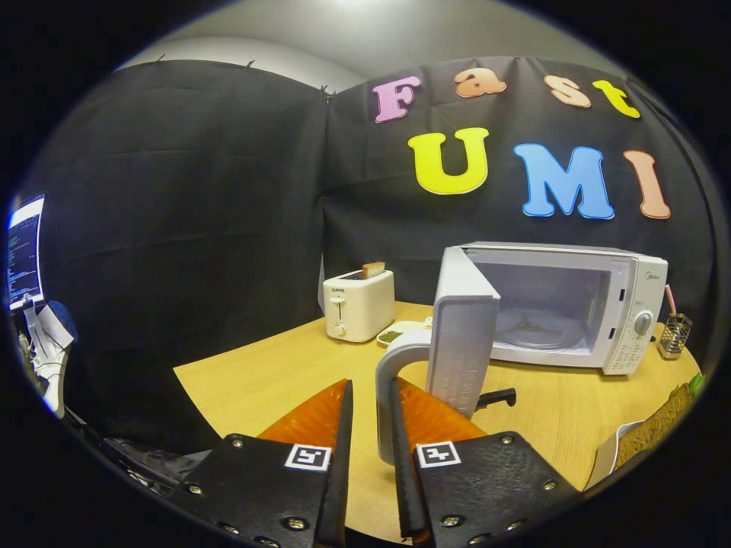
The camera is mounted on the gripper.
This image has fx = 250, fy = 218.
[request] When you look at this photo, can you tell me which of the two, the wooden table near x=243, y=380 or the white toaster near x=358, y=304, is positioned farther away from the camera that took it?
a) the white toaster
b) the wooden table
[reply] a
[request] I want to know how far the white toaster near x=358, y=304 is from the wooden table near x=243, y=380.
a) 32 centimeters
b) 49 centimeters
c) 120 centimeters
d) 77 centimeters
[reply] a
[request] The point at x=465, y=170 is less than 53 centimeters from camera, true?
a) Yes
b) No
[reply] b
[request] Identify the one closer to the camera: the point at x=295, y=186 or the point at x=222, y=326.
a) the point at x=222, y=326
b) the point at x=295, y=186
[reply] a
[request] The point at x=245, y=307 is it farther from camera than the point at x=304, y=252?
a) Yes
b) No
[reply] b
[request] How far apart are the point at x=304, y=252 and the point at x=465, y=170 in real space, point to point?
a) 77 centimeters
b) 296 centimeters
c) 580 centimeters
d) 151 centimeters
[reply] a
